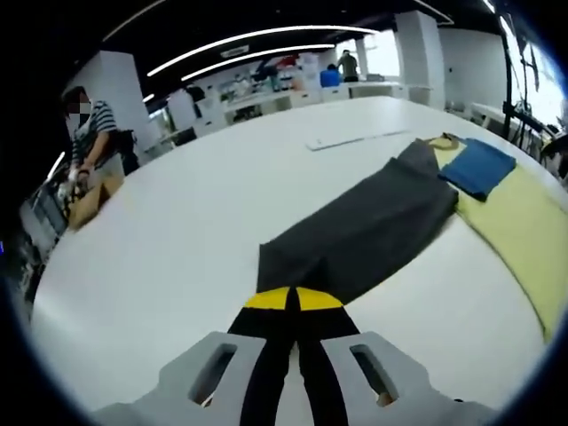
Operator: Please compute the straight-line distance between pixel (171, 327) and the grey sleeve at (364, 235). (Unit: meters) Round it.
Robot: They're about 0.21 m apart.
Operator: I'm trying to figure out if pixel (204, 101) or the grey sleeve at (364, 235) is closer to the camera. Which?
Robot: The grey sleeve at (364, 235) is closest.
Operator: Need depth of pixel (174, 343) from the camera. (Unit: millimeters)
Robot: I'd estimate 115 mm.
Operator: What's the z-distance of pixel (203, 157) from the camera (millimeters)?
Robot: Estimated at 519 mm.
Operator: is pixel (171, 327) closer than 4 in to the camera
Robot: No.
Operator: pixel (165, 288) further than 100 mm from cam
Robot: Yes.
